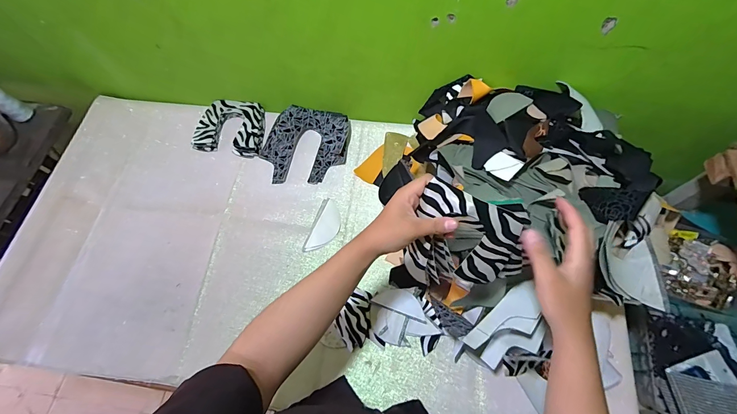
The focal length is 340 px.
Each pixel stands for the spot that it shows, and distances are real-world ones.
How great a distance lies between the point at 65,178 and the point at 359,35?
741 mm

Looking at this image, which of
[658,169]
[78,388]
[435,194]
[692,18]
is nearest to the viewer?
[435,194]

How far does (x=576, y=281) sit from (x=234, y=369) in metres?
0.355

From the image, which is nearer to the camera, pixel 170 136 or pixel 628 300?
pixel 628 300

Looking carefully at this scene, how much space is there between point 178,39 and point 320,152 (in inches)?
13.91

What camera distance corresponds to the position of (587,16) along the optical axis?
50.6 centimetres

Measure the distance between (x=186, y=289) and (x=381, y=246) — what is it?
18.55 inches

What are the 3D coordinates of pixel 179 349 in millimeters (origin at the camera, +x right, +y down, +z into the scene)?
(-345, 260, 626)

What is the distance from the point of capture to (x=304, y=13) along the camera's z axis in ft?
1.930

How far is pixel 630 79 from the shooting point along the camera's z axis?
60.7cm

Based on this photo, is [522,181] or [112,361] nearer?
[522,181]

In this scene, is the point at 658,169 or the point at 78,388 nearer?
the point at 658,169

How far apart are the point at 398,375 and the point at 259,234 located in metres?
0.379

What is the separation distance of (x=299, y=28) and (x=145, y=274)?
1.848 ft

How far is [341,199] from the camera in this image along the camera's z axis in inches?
28.64

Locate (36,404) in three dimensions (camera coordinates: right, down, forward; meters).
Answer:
(-1.260, 0.751, 1.303)

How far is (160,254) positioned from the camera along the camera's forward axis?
0.703m

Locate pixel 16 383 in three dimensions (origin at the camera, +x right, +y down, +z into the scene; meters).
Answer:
(-1.354, 0.677, 1.320)

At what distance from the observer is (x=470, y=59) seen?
1.981ft

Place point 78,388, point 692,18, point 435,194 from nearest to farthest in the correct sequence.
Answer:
point 435,194 < point 692,18 < point 78,388

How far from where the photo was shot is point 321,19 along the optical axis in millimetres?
588

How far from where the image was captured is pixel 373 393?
0.578 meters

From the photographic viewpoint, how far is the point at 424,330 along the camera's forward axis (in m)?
0.602
